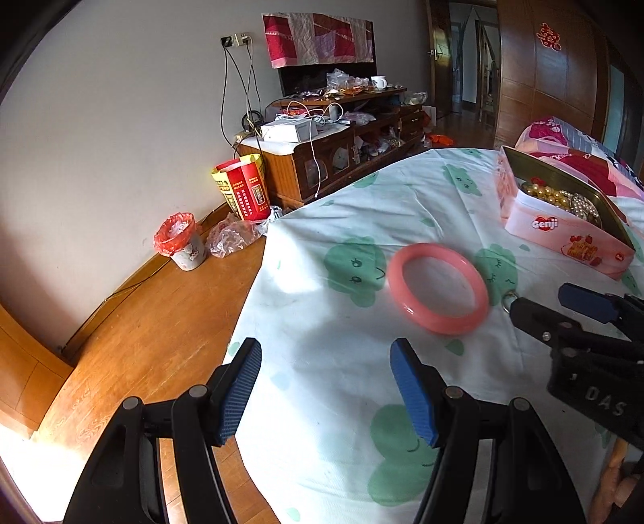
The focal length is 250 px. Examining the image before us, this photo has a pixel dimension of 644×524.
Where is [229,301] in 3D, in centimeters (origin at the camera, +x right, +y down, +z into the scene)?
(-39.1, 9.7, 96.5)

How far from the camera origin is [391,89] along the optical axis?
1.212m

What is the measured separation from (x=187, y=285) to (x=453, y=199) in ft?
3.761

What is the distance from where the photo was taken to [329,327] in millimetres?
141

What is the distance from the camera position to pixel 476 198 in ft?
0.763

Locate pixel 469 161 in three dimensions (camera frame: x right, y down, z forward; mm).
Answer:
(209, -168, 286)

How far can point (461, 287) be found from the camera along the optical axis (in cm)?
16.1

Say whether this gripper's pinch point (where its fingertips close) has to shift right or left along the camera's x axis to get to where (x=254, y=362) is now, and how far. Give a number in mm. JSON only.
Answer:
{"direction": "left", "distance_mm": 32}

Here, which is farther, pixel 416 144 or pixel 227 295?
pixel 416 144

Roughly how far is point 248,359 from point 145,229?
133.2cm

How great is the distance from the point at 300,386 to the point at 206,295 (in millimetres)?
1017

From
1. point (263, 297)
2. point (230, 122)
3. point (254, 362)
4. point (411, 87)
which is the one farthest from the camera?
point (411, 87)

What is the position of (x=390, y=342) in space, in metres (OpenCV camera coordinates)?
(0.037, 0.036, 0.133)

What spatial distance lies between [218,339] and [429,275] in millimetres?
870

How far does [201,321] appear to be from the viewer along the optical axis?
0.917 meters

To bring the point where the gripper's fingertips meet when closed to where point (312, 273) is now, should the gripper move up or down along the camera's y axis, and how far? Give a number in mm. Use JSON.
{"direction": "up", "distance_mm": 38}

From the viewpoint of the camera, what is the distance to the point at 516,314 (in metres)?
0.127

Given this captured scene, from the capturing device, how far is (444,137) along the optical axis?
1.880m

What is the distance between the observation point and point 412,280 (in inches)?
6.48

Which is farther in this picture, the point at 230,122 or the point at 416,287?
the point at 230,122

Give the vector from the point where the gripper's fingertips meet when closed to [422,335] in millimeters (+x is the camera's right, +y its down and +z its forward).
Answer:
(58, -1, 5)

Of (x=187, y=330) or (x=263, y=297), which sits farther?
(x=187, y=330)

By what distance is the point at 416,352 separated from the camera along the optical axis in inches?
5.09

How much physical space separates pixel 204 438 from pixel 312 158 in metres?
1.157

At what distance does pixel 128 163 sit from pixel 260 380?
1.263 m

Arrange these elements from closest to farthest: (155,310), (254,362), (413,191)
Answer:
(254,362), (413,191), (155,310)

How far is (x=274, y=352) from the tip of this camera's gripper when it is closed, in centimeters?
3.2
